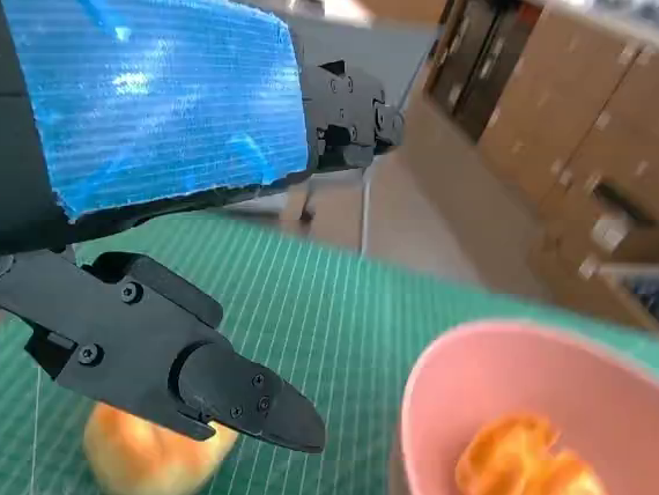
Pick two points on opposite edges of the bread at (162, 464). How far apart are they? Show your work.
Physical size ≈ 6.4 cm
Opposite edges: (85, 450), (212, 473)
Size in pixels = √((212 − 85)² + (473 − 450)²) = 129 px
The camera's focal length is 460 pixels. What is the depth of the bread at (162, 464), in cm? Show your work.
Distance from the camera = focal length × physical size / size in pixels = 460 × 6.4 / 129 = 22.8 cm
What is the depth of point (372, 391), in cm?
31.6
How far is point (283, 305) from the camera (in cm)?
35.9
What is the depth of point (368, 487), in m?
0.26
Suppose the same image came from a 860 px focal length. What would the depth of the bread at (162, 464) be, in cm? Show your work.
Distance from the camera = focal length × physical size / size in pixels = 860 × 6.4 / 129 = 42.7 cm
